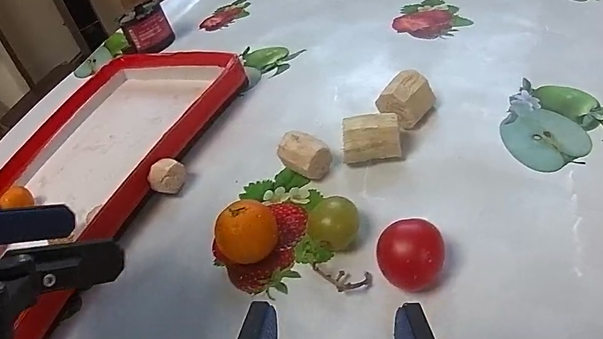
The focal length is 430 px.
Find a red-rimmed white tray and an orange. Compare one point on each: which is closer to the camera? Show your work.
Red-rimmed white tray: at (140, 109), depth ≈ 38.0 cm
Orange: at (244, 235), depth ≈ 21.6 cm
Comparison: 21.6 < 38.0
Closer: orange
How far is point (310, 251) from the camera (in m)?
0.230
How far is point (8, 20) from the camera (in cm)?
154.4
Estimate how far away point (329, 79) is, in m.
0.334
